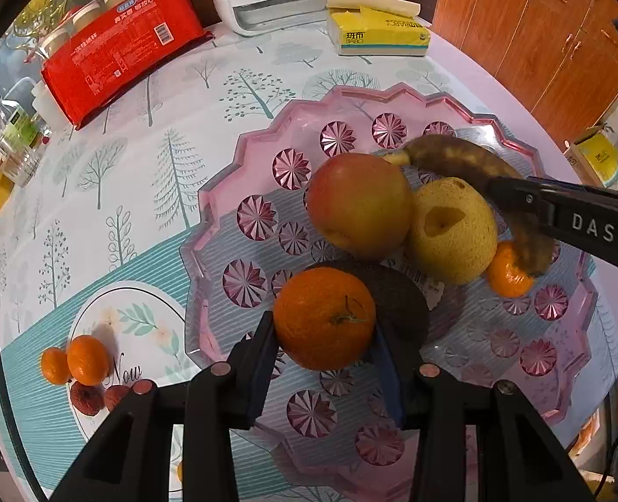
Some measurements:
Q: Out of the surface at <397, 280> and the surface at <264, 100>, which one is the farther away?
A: surface at <264, 100>
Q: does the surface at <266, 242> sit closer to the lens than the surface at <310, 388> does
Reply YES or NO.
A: NO
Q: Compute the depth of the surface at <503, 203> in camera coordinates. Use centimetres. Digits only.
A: 13.2
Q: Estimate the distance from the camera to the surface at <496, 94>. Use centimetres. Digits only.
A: 26.7
